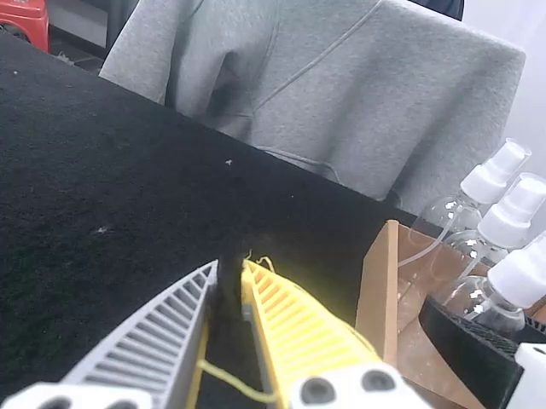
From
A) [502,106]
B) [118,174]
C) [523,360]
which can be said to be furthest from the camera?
[502,106]

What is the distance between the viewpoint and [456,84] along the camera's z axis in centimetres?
48.8

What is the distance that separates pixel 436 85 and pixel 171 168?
0.348m

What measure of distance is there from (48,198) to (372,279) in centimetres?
24.3

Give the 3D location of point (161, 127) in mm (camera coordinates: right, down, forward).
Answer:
(-108, -76, 412)

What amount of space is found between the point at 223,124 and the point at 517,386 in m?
0.506

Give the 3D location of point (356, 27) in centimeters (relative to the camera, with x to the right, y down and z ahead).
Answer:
(10.9, -20.3, 46.0)

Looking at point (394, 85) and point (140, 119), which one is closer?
point (140, 119)

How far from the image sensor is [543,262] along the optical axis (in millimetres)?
175

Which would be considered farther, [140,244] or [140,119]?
[140,119]

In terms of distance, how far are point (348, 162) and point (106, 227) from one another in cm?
37.2

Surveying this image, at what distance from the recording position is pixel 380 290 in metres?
0.245

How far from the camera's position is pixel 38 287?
0.750 feet

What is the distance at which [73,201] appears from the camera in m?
0.290

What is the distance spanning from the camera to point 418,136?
522 mm

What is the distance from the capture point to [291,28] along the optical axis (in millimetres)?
478

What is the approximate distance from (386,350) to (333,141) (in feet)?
1.271

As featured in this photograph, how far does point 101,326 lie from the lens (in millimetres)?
222

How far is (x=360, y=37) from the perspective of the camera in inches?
18.35

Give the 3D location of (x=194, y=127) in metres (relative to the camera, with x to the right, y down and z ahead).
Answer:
(-0.077, -0.081, 0.434)

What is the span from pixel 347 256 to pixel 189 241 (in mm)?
141

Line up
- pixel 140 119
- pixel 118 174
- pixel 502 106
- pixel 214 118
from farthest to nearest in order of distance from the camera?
pixel 214 118, pixel 502 106, pixel 140 119, pixel 118 174
